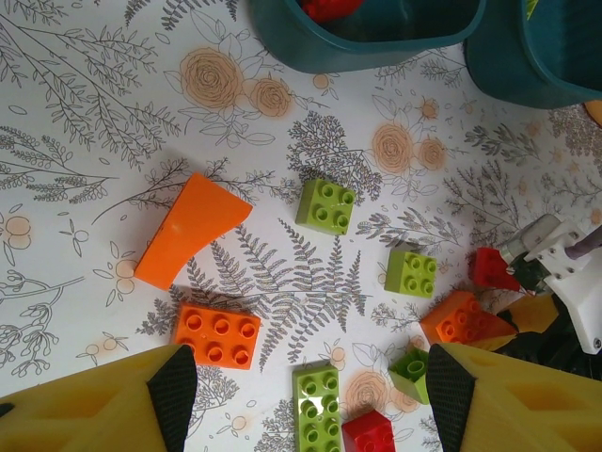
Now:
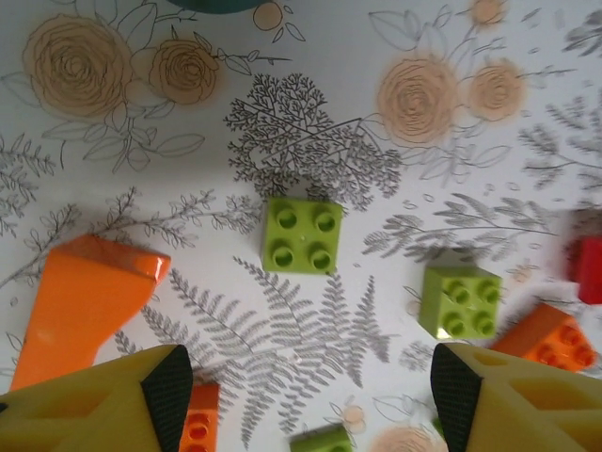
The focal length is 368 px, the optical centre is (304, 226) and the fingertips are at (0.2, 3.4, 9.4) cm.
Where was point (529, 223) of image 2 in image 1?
[447, 235]
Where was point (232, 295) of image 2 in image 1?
[273, 245]
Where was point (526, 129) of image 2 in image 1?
[446, 179]
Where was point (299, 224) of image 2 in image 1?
[333, 196]
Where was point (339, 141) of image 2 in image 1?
[349, 160]
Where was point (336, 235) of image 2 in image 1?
[350, 210]
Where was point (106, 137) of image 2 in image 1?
[217, 122]
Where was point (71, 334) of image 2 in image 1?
[193, 230]
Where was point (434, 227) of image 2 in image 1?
[397, 226]
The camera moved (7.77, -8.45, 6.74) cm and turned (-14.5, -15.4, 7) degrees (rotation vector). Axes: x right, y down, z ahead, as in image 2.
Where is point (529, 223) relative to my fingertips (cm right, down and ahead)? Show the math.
Same point in image 1: (447, 235)
Lens distortion: small
Corrected for the turn = (447, 235) rotated by (14.5, 15.4, -7) degrees = (580, 105)
Disparity in y = 105 − 223 = -118 px
Pixels from centre = 105 − 226 = -121 px
Depth = (focal length × move down − pixels from centre × move ahead) / disparity = (368 × (-8.45) − (-121) × 6.74) / (-118) = (-3109.6 − (-815.54)) / (-118) = -2294.06 / (-118) = 19.4 cm
Right of the camera = (x − centre x) × depth / focal length = (529 − 304) × 19.4 / 368 = 11.9 cm
Down from the camera = (y − centre y) × depth / focal length = (223 − 226) × 19.4 / 368 = -0.2 cm
From the fingertips = (right, down, depth) − fingertips = (11.9, -0.2, 19.4) − (0.2, 3.4, 9.4) = (11.7, -3.6, 10.0) cm
Would closing now pinch that exact spot? no
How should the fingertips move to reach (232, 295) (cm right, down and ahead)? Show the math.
Same point in image 1: (273, 245)
Lens distortion: small
Corrected for the turn = (273, 245) rotated by (14.5, 15.4, -7) degrees = (370, 148)
Disparity in y = 148 − 295 = -147 px
Pixels from centre = 148 − 226 = -78 px
Depth = (focal length × move down − pixels from centre × move ahead) / disparity = (368 × (-8.45) − (-78) × 6.74) / (-147) = (-3109.6 − (-525.72)) / (-147) = -2583.88 / (-147) = 17.6 cm
Right of the camera = (x − centre x) × depth / focal length = (232 − 304) × 17.6 / 368 = -3.4 cm
Down from the camera = (y − centre y) × depth / focal length = (295 − 226) × 17.6 / 368 = 3.3 cm
From the fingertips = (right, down, depth) − fingertips = (-3.4, 3.3, 17.6) − (0.2, 3.4, 9.4) = (-3.6, -0.1, 8.2) cm
Would closing now pinch that exact spot? no
